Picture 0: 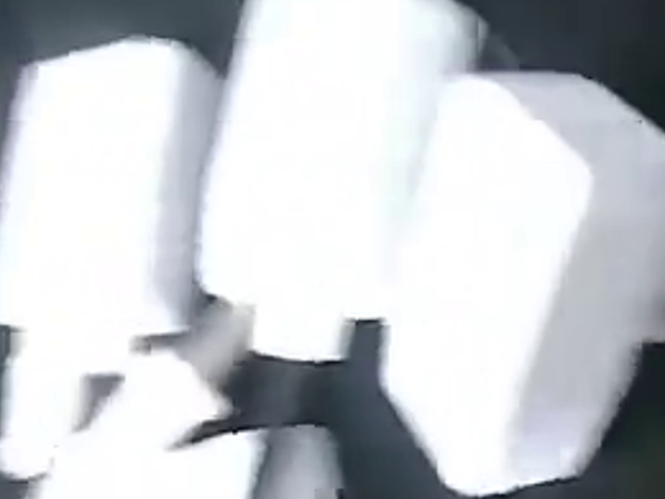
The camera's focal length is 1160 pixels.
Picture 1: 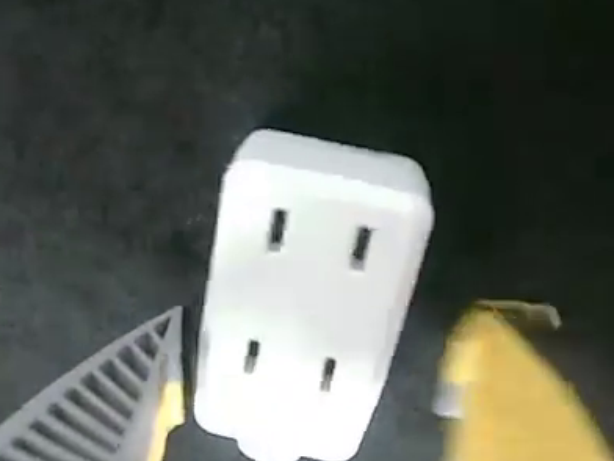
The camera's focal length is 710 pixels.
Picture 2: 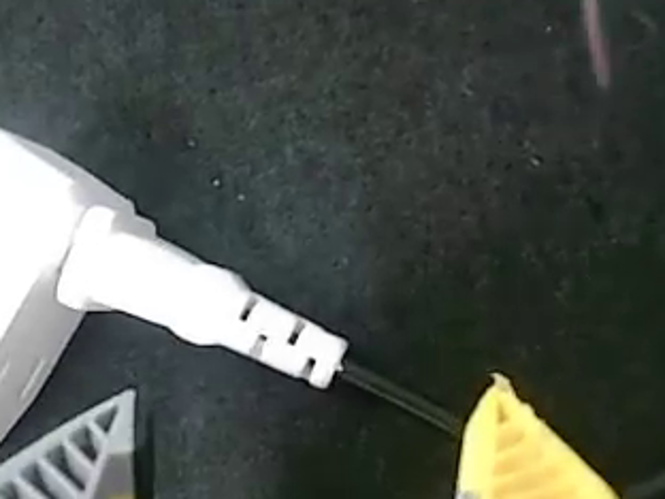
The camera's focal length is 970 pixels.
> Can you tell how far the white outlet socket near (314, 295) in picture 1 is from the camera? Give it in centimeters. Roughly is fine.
11 centimeters
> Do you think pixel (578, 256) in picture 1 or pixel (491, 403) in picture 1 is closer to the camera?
Pixel (491, 403) in picture 1
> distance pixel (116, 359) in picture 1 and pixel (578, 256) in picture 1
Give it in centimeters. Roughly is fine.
8 centimeters
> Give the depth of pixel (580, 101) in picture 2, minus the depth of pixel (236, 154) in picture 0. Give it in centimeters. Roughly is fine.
-6 centimeters
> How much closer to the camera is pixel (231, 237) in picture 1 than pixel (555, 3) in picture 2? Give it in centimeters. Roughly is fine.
3 centimeters
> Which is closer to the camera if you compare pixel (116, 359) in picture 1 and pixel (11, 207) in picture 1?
Pixel (116, 359) in picture 1
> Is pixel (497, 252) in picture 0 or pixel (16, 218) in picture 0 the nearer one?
Pixel (497, 252) in picture 0
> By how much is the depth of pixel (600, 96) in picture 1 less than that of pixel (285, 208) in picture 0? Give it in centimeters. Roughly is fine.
7 centimeters
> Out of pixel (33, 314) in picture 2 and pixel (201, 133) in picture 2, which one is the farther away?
Pixel (201, 133) in picture 2
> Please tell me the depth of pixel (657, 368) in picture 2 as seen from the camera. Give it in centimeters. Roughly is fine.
13 centimeters
